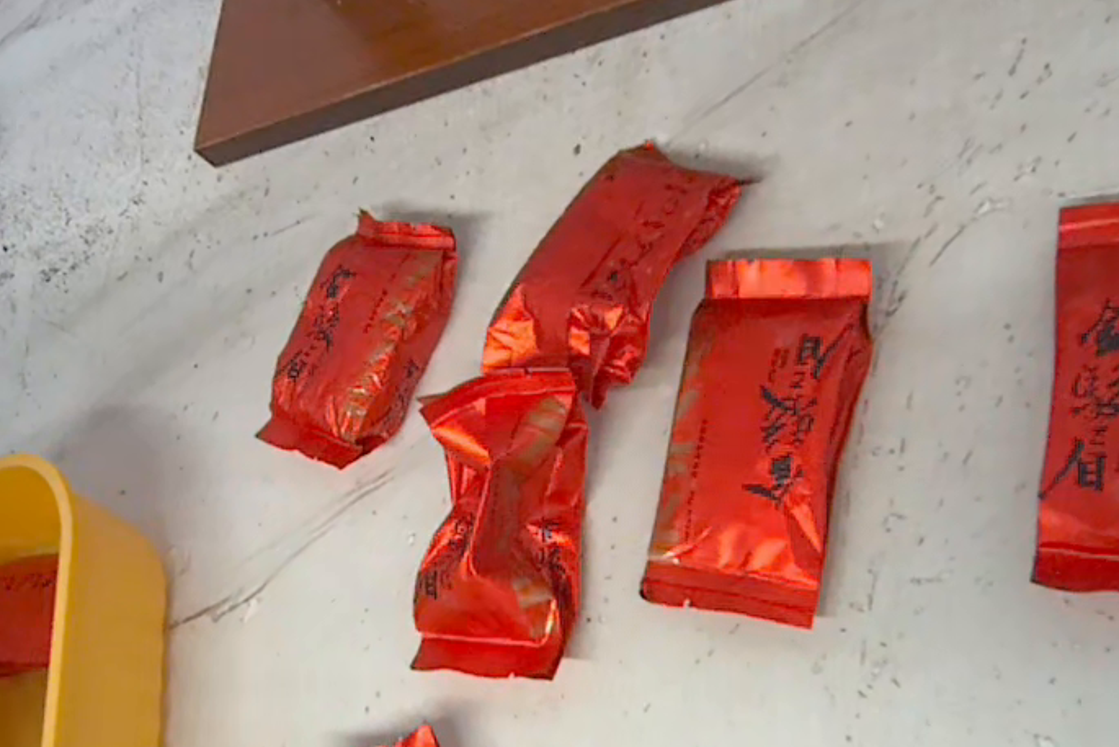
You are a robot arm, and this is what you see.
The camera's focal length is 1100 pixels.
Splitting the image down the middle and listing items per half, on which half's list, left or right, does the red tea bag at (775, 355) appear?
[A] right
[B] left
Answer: A
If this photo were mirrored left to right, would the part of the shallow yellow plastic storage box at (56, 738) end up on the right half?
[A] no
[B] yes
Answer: B
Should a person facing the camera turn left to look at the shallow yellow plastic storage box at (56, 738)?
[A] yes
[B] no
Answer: B
